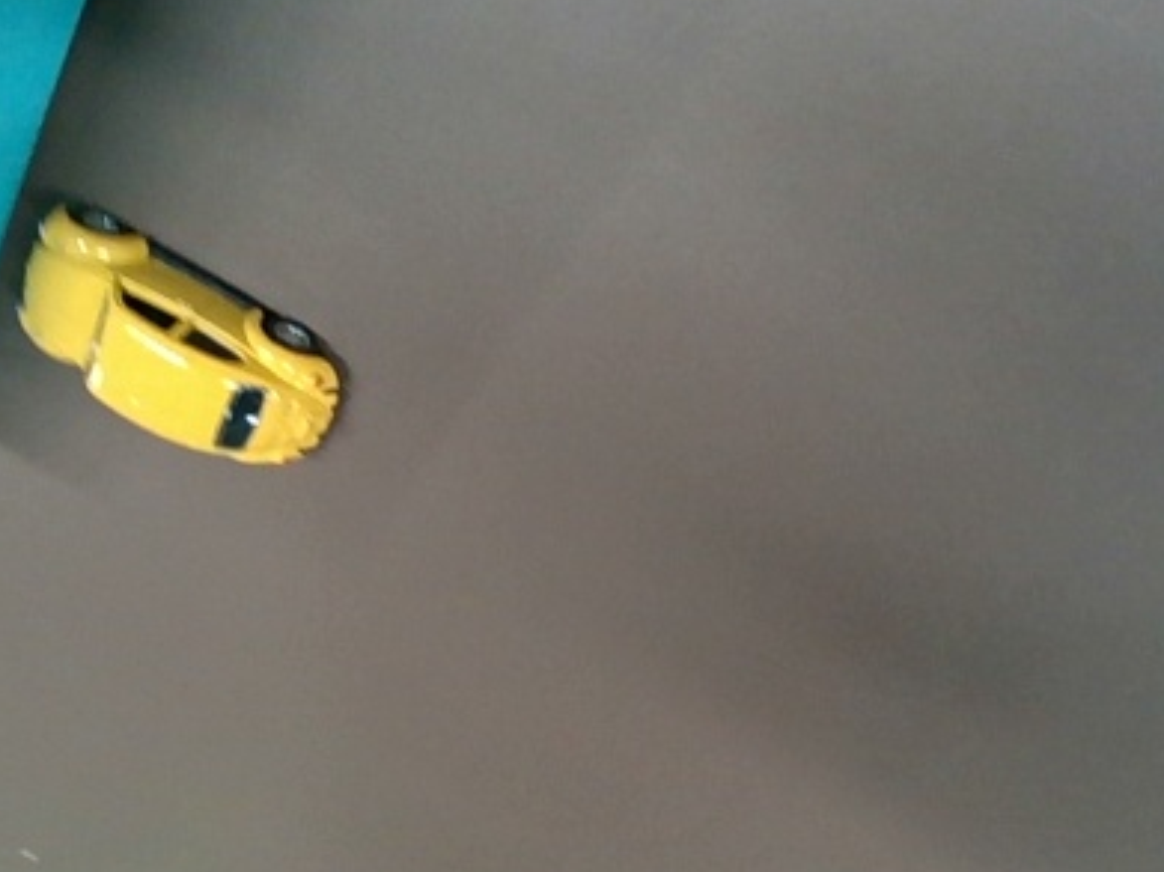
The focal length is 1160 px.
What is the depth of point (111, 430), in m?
0.408
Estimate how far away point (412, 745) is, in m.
0.449
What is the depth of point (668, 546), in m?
0.382
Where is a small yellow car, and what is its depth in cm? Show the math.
Location: (183, 352)
Opposite edges: (28, 264), (322, 434)
Size in pixels = sqrt((322 - 28)^2 + (434 - 264)^2) = 340 px
Real size ≈ 10.4 cm
Depth = focal length * real size / size in pixels = 1160 * 10.4 / 340 = 35.5 cm
